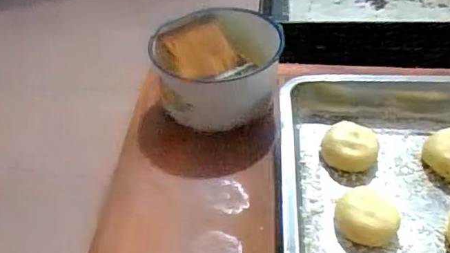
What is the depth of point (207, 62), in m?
0.539
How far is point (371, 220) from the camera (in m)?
0.428
